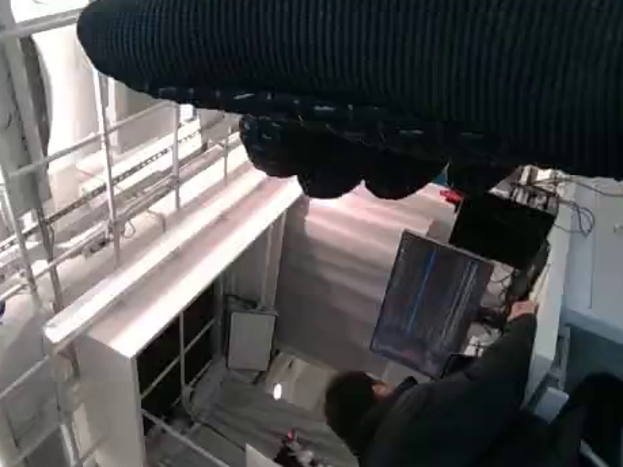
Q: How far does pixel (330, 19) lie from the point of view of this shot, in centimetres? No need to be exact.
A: roughly 7 centimetres
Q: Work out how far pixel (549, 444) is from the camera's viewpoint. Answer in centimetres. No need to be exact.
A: roughly 105 centimetres
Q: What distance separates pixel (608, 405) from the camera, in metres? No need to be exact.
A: roughly 1.12 metres
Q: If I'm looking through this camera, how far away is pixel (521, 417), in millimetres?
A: roughly 1097 millimetres
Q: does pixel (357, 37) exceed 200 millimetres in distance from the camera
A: no
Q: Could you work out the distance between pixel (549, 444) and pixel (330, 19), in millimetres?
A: roughly 1175 millimetres
